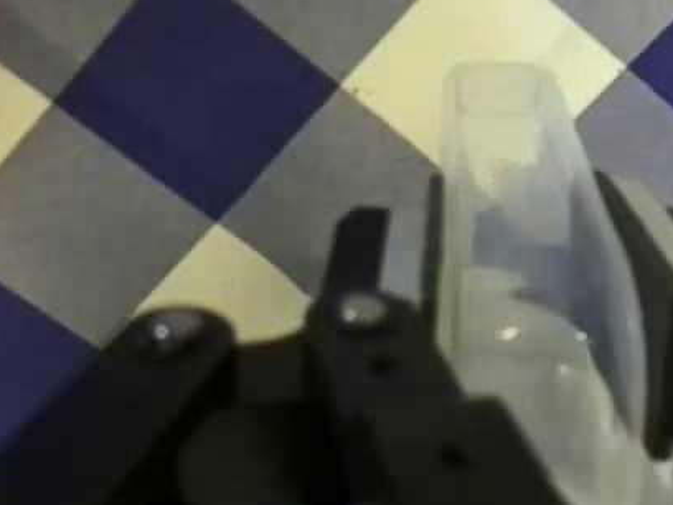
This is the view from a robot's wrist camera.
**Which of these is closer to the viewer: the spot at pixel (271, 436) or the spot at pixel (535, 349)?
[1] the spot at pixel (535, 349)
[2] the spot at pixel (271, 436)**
2

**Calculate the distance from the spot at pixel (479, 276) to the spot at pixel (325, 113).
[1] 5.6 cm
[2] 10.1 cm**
2

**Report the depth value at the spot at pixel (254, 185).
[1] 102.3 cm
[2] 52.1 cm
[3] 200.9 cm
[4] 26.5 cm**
4

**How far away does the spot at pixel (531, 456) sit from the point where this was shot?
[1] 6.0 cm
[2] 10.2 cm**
2

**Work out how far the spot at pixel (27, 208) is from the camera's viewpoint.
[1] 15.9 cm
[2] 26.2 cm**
2

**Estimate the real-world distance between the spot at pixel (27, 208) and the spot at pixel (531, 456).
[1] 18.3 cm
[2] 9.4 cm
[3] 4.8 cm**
1

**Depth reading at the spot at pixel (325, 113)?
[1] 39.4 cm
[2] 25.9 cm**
2

